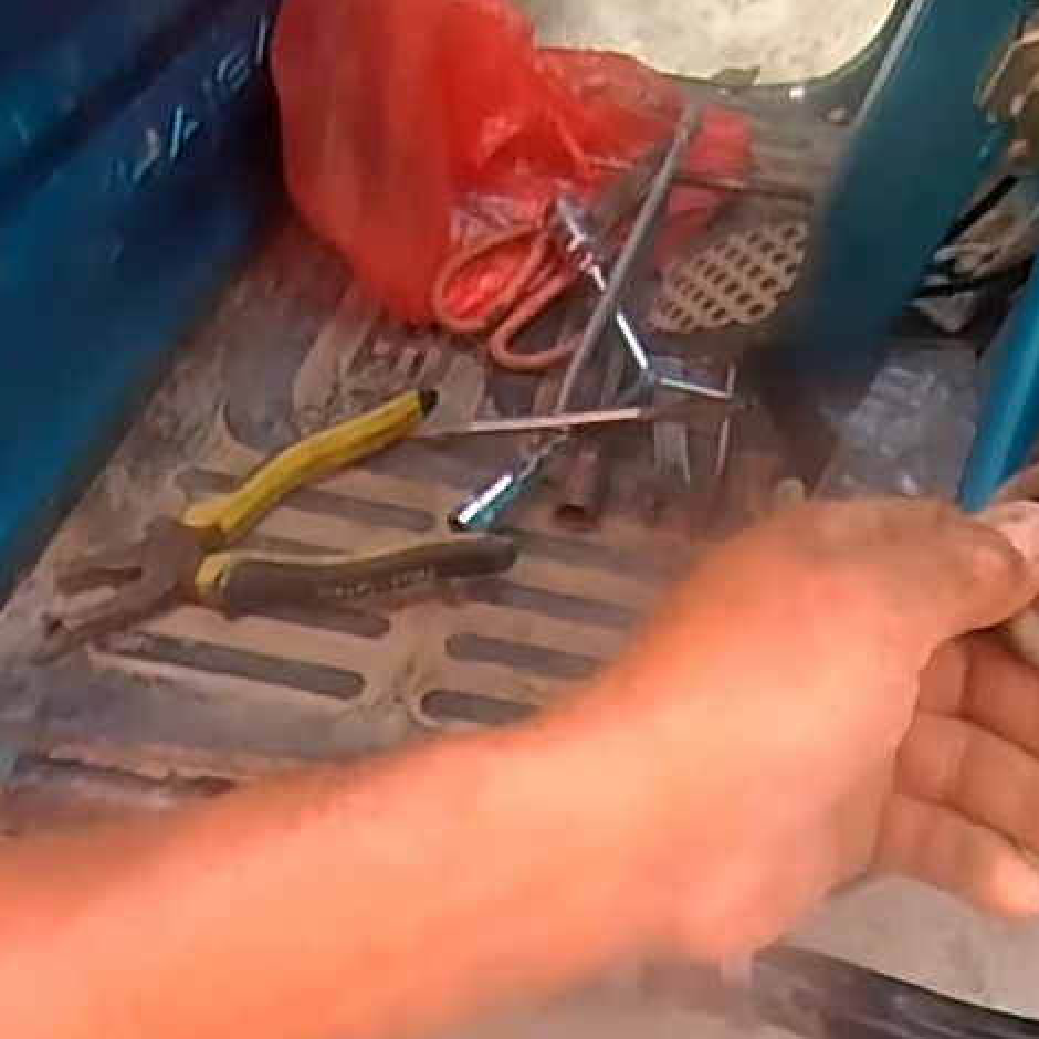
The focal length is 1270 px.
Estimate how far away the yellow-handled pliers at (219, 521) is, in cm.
57.4
